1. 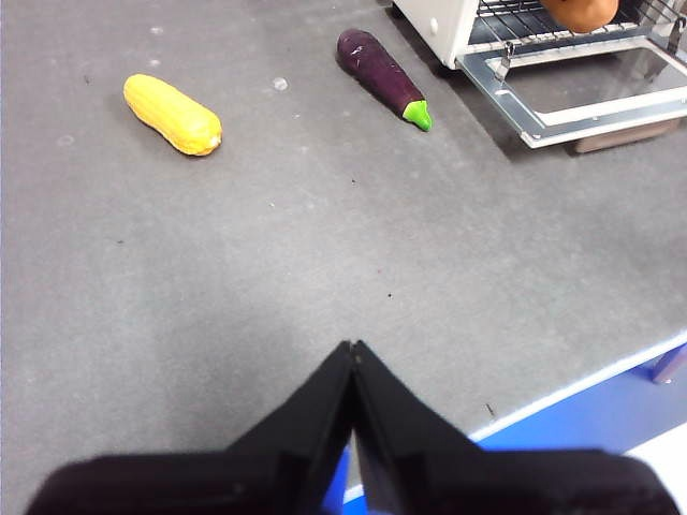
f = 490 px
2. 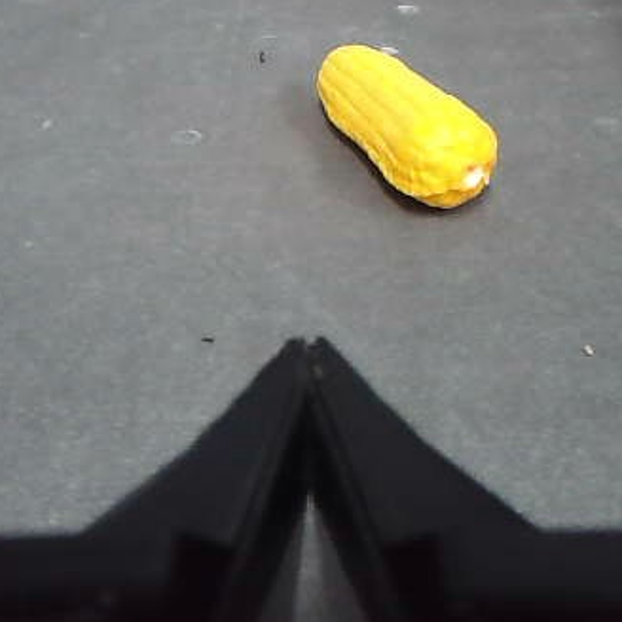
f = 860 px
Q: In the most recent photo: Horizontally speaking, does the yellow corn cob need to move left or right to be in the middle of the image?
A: Left.
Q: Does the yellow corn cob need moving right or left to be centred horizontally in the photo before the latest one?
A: Right.
